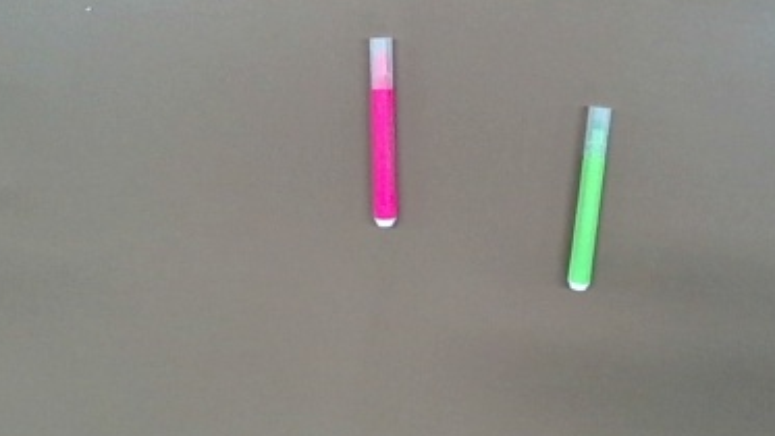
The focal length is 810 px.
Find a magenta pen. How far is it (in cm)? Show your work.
Pixel: (383, 156)
Edge pixels: (381, 38), (385, 227)
Apparent size = sqrt((385 - 381)^2 + (227 - 38)^2) = 189 px
True size: about 13.1 cm
Depth = focal length * true size / apparent size = 810 * 13.1 / 189 = 56.1 cm
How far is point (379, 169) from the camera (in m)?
0.563
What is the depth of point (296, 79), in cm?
56.0
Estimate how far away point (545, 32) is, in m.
0.552
